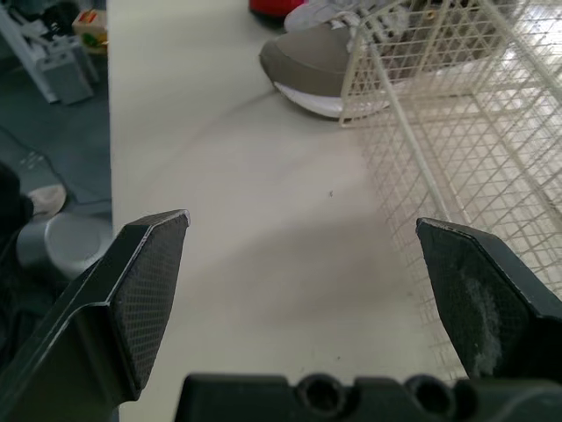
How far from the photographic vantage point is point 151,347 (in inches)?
2.92

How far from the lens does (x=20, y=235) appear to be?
0.329 meters

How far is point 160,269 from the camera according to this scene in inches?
3.18

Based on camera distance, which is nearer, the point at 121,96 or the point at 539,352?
the point at 539,352

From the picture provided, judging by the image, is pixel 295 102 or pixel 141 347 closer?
pixel 141 347

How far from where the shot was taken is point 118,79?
1.205 feet

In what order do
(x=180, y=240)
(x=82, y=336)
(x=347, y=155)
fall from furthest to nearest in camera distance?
(x=347, y=155) → (x=180, y=240) → (x=82, y=336)

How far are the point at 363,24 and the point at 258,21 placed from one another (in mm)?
208

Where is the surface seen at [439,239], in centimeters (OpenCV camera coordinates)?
(4.1, 0.7, 8.8)

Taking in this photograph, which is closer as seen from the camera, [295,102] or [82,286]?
[82,286]

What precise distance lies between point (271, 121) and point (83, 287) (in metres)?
0.293

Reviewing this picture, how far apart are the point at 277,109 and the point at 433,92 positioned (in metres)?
0.154

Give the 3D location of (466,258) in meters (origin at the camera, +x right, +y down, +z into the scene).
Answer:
(0.041, 0.011, 0.076)

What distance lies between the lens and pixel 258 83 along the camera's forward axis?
0.360 metres

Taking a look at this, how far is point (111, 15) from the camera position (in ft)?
1.393

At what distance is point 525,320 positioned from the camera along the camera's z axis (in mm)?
59

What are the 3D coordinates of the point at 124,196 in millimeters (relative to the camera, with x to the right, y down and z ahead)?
(-138, -12, 302)

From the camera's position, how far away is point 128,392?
68mm

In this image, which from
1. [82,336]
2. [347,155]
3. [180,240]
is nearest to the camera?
[82,336]

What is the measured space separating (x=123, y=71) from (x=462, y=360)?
0.410m

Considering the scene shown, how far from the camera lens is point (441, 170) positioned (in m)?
0.305
